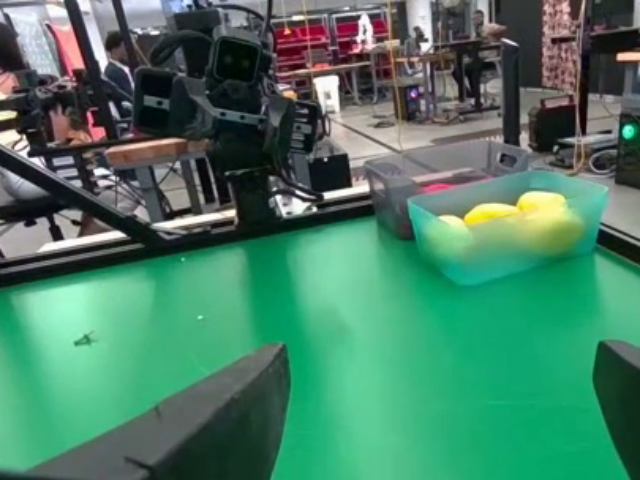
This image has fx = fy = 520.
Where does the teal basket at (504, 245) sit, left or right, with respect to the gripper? Right.
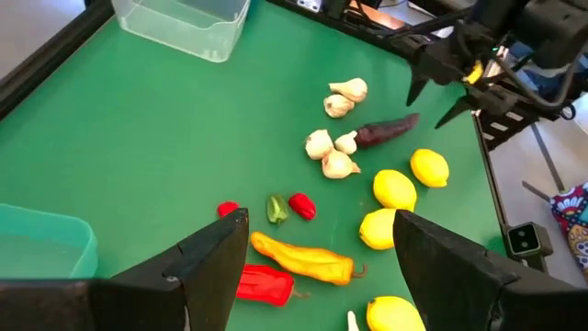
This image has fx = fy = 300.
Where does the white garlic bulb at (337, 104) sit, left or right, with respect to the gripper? Right.
